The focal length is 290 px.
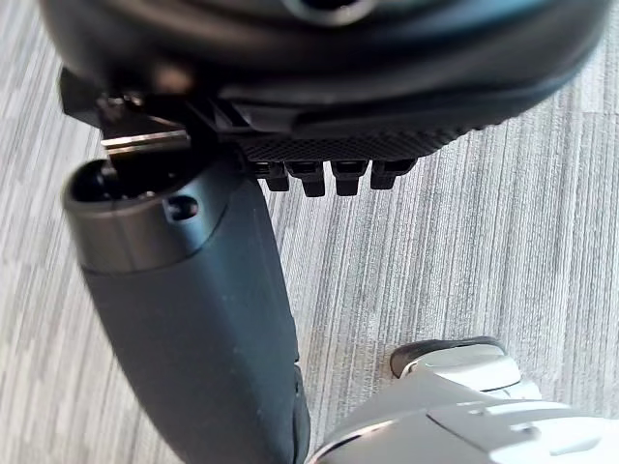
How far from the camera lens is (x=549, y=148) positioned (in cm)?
58.0

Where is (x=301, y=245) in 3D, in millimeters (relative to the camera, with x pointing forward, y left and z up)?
(678, 33, -21)

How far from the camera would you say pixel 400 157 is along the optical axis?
6.4 centimetres

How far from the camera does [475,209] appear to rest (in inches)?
23.53

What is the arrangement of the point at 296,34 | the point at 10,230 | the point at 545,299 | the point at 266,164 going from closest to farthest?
the point at 296,34 < the point at 266,164 < the point at 545,299 < the point at 10,230

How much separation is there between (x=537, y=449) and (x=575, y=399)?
1.899ft

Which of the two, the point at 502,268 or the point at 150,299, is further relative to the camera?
the point at 502,268

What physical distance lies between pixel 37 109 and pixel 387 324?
1045 millimetres

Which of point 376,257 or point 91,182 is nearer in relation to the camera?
point 91,182

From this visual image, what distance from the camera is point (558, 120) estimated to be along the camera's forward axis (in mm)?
581

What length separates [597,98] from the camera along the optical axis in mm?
569

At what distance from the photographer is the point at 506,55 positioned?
39 mm

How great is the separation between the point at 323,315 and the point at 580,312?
1.599 feet

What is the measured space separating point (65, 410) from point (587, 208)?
117.8 cm

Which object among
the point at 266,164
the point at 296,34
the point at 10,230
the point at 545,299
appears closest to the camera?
the point at 296,34

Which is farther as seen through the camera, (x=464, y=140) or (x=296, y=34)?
(x=464, y=140)

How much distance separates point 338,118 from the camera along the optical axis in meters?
0.05

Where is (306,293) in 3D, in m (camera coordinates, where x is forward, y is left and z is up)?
(0.663, 0.021, -0.131)

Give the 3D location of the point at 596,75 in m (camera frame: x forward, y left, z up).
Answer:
(0.572, -0.564, 0.322)

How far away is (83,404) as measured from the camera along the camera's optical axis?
25.09 inches

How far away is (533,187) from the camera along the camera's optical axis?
578 millimetres

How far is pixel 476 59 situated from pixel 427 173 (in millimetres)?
637

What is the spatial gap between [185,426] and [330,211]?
621 mm
